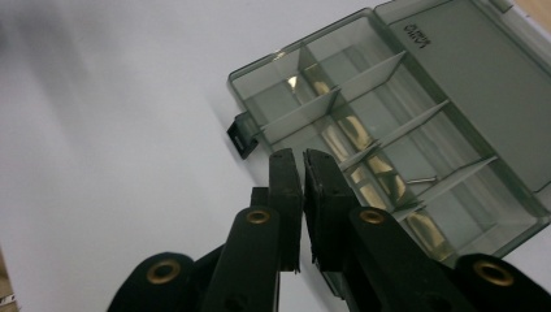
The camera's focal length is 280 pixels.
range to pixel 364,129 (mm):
201
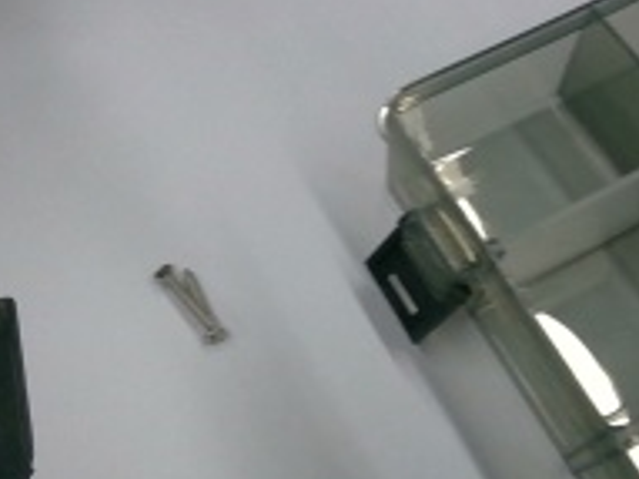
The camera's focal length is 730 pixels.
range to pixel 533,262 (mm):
192
